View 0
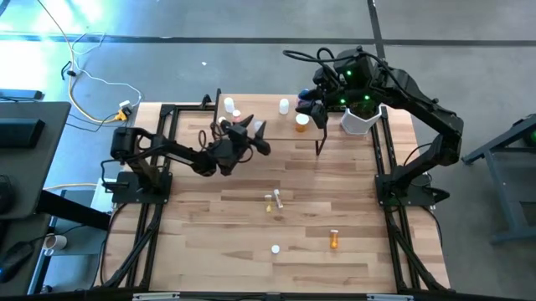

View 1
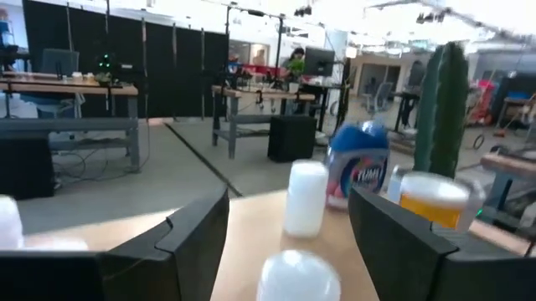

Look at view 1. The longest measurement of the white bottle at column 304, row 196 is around 6.8 centimeters.
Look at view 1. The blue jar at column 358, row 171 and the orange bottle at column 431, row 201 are 8.6 centimeters apart.
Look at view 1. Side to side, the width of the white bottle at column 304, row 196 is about 3.3 centimeters.
